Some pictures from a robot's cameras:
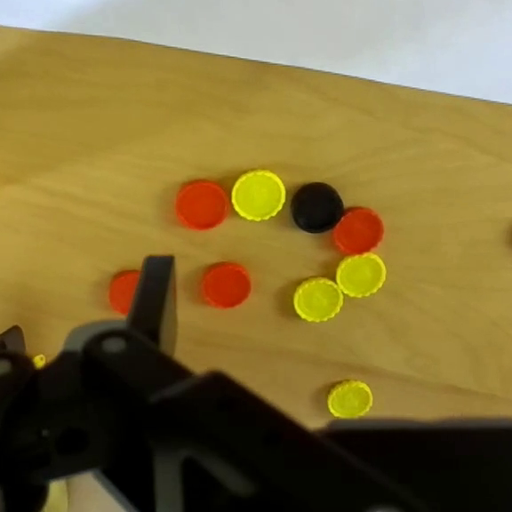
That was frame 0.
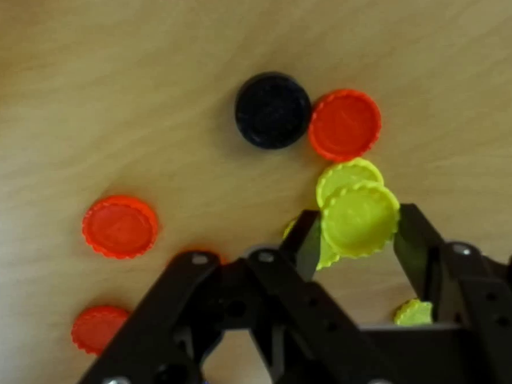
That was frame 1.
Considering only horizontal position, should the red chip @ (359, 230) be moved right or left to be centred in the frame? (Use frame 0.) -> Left.
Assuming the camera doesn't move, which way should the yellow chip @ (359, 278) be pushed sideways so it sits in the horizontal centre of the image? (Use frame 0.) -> Left.
